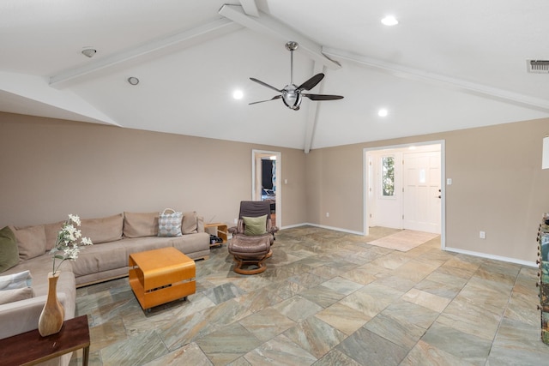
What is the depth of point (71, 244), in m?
1.534
